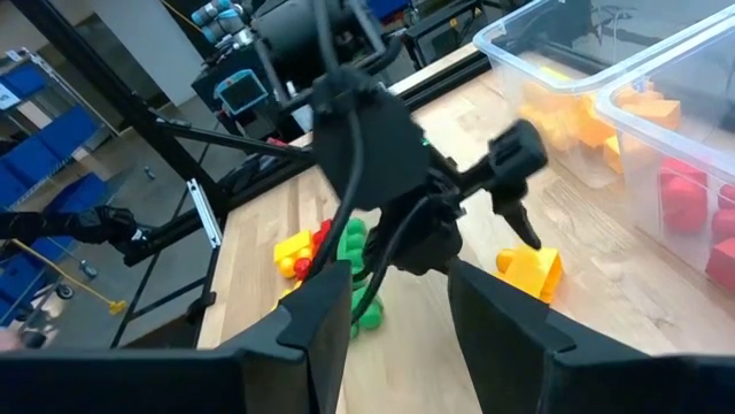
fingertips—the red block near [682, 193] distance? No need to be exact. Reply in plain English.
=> The red block near [682, 193] is located 11 in from the end effector's fingertips.
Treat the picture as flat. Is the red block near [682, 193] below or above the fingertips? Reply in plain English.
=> The red block near [682, 193] appears above the fingertips in the picture.
